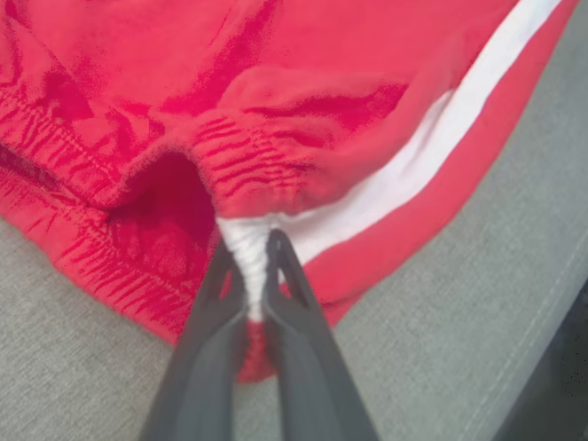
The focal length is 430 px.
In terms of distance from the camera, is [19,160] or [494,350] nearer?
[19,160]

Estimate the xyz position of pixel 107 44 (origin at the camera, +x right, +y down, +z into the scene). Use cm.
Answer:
(-8.6, -8.2, 19.4)

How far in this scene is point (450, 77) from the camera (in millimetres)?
196

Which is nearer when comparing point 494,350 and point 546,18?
point 494,350

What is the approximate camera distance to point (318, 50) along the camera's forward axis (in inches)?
8.50

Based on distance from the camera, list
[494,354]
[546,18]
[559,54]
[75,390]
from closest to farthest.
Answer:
[75,390] → [494,354] → [546,18] → [559,54]

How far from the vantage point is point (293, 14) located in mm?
223

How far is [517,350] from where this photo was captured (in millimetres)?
182

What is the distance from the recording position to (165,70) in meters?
0.19

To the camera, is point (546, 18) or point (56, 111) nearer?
point (56, 111)

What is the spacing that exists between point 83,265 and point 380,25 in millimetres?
185

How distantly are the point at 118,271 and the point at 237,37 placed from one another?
0.395ft

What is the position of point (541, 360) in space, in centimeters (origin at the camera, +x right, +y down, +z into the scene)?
(10.0, 5.7, 18.5)

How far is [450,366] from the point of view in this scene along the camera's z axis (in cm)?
17.5

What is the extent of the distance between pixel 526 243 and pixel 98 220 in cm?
18.3

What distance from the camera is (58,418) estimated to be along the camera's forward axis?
139 millimetres

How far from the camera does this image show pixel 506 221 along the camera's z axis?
0.21 metres

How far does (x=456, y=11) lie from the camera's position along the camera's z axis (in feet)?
0.77

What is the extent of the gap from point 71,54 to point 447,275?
0.625 ft

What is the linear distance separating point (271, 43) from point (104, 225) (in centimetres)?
12.1

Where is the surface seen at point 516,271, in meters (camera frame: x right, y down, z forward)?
(0.097, 0.022, 0.197)

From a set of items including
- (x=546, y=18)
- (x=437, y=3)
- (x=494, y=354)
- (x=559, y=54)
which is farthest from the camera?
(x=559, y=54)
